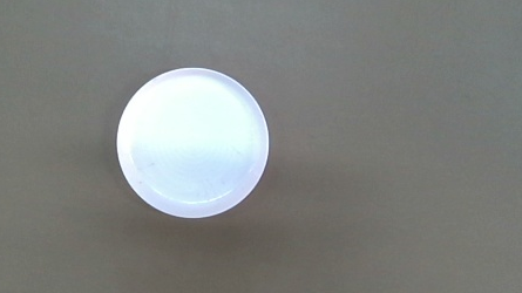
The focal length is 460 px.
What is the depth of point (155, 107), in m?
0.554
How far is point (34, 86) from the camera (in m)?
0.562
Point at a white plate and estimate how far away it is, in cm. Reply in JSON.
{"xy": [190, 144], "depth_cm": 56.1}
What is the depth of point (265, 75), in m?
0.554
